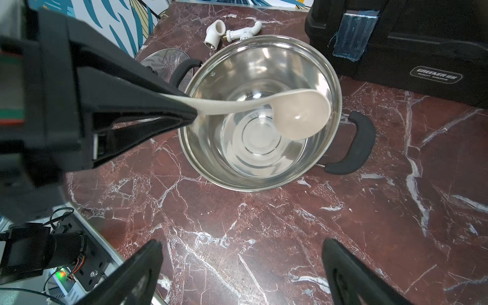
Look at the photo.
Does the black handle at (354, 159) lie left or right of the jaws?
right

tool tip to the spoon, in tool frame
9.2 centimeters to the right / 2.4 centimeters up / 20.2 centimeters forward

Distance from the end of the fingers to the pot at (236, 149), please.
approx. 29.1 centimeters

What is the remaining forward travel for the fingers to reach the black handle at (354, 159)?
approx. 11.6 centimeters

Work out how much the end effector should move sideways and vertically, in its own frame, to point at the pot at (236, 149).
1.0 centimeters to the left / 8.3 centimeters down

